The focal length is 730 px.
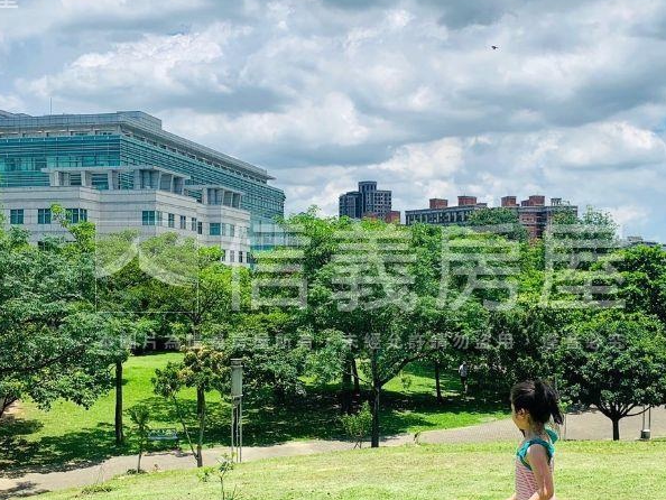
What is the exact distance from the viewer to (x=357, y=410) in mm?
30327

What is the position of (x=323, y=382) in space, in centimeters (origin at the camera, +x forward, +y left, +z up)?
(2989, 39, -549)

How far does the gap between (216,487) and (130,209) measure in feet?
149

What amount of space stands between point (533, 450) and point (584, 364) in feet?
62.2

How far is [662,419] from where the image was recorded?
98.0 feet

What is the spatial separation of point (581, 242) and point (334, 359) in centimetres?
2522

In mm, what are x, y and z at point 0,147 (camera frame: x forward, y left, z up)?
(66067, 29298, 8946)

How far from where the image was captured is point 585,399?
22.6 meters

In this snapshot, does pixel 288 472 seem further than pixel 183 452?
No

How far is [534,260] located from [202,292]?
21.8 metres

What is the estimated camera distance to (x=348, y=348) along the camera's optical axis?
2496 centimetres

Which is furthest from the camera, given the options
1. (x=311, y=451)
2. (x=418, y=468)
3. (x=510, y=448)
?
(x=311, y=451)

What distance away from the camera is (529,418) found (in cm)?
500

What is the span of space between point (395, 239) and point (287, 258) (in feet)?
14.4

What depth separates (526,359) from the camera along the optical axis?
27.3m

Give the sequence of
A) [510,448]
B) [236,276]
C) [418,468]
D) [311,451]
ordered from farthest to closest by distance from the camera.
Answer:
[236,276], [311,451], [510,448], [418,468]

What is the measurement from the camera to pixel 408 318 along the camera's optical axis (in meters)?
24.7

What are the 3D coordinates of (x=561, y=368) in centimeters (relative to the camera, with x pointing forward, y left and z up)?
(2333, -737, -383)

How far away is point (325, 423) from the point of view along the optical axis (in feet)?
96.1

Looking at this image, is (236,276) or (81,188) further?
(81,188)

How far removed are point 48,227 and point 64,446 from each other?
106 ft

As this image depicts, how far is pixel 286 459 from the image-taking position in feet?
54.8

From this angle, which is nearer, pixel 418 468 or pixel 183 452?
pixel 418 468
